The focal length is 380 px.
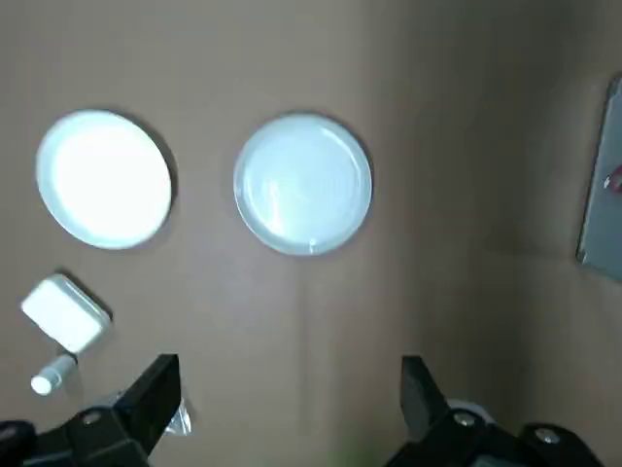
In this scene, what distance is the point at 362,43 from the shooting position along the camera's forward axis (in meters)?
0.474

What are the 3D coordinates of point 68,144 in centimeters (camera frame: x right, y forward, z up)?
(-33.0, 50.4, 12.7)

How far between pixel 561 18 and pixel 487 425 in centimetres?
55.2

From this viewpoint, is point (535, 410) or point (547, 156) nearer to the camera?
point (547, 156)

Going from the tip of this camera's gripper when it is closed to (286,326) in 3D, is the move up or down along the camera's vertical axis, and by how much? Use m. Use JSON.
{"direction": "down", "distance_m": 0.083}

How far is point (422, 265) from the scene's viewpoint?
545mm

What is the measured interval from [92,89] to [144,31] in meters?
0.104

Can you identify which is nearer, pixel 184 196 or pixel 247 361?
pixel 184 196

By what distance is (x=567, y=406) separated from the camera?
0.597 m

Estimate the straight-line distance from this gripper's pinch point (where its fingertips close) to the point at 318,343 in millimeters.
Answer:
441

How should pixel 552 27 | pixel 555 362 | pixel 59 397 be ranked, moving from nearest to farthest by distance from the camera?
pixel 552 27 → pixel 555 362 → pixel 59 397

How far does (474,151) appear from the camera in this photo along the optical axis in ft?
1.650

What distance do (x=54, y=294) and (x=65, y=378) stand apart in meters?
0.149

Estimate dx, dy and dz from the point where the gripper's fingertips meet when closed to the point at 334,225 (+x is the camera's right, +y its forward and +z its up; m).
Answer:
(0.039, 0.373, 0.070)

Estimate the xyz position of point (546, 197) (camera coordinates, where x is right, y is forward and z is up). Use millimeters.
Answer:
(322, 515, 56)

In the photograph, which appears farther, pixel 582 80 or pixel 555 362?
pixel 555 362

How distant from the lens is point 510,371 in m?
0.584

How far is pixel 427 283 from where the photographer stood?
0.552 m

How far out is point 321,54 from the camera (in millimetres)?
479

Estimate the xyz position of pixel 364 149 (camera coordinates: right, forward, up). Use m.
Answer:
(0.070, 0.507, 0.120)

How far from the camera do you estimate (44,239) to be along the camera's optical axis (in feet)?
1.809

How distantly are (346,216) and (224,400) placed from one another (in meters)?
0.363

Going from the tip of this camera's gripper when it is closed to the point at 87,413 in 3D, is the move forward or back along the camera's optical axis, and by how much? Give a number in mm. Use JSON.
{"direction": "back", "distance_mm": 59}

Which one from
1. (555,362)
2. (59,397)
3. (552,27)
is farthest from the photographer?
(59,397)

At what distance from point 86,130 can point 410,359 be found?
0.533 meters

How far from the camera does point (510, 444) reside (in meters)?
0.093

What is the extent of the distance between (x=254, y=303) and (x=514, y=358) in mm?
410
